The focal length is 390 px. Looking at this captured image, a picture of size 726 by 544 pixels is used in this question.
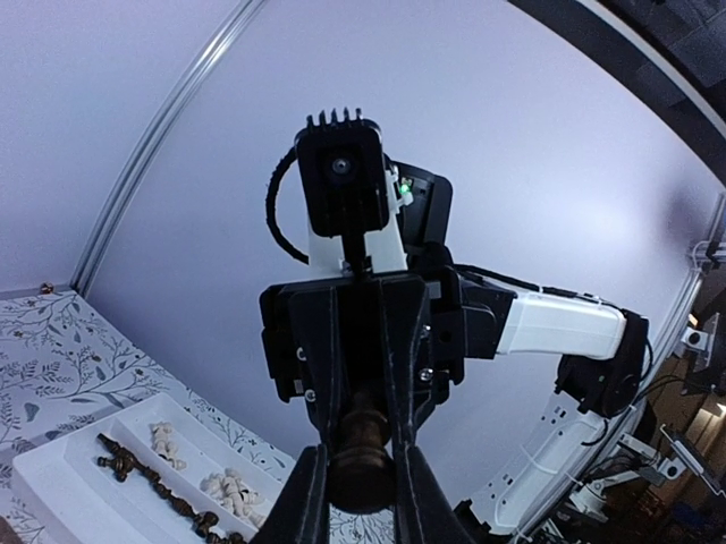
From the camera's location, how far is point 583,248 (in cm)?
60.8

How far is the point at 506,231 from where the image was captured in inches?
24.14

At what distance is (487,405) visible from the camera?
2.085 feet

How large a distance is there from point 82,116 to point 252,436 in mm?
563

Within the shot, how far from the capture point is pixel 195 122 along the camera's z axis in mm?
626

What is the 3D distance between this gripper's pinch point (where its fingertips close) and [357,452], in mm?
10

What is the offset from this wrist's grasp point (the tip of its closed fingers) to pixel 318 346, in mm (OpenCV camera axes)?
(-15, -23, 45)

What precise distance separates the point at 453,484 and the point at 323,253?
0.647 m

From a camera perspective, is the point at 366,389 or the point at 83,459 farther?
the point at 83,459

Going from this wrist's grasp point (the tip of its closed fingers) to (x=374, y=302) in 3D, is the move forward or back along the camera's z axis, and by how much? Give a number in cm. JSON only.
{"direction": "forward", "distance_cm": 6.5}

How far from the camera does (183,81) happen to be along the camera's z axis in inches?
23.70

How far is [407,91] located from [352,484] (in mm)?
643

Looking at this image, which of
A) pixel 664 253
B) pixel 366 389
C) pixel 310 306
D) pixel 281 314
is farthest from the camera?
pixel 664 253

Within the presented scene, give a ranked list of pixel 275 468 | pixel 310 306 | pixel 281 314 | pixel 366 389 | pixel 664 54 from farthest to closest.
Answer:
pixel 664 54 > pixel 275 468 > pixel 281 314 > pixel 310 306 > pixel 366 389

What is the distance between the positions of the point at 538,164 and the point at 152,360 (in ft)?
2.423

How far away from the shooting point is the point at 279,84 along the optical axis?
61.9cm

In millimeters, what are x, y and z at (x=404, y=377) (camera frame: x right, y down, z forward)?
(15, 36, 123)

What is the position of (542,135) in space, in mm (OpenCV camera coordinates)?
(323, -231, 604)

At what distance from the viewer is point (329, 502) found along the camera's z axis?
6.6 centimetres

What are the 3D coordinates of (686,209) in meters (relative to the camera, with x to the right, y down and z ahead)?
(0.674, -0.118, 0.594)

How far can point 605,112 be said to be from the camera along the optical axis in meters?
0.596

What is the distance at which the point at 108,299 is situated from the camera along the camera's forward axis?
63.7 centimetres

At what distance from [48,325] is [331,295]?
0.543 metres

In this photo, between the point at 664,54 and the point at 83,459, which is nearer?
the point at 83,459

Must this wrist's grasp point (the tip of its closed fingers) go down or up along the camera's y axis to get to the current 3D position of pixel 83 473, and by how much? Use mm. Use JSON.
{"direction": "down", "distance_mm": 157}

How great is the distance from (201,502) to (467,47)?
79.9 cm
